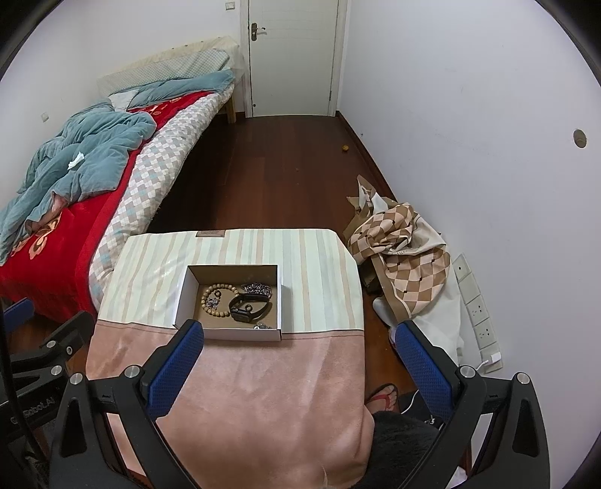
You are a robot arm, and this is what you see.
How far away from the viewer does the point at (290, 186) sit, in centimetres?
Looks like 134.2 cm.
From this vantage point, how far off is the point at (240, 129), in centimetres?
Its depth is about 184.5 cm.
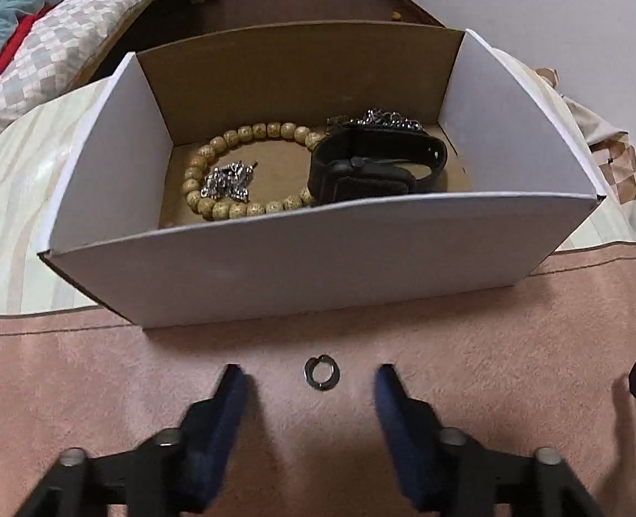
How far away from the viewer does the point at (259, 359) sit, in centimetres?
Looks like 12.7 cm.
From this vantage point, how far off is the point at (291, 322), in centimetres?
Its depth is about 13.4 cm.
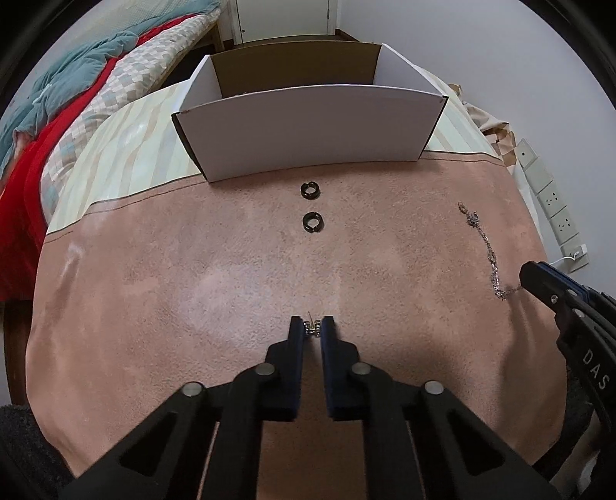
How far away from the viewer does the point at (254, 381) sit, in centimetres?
Looks like 7.0 cm.
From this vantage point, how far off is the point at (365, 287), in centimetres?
Its depth is about 13.6 cm.
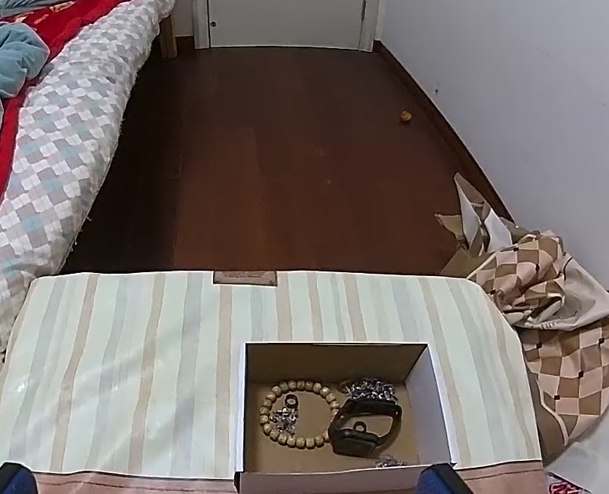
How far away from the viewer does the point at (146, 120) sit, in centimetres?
Looks like 163.2 cm.
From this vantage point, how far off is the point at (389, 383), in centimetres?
Its depth is about 45.1 cm.
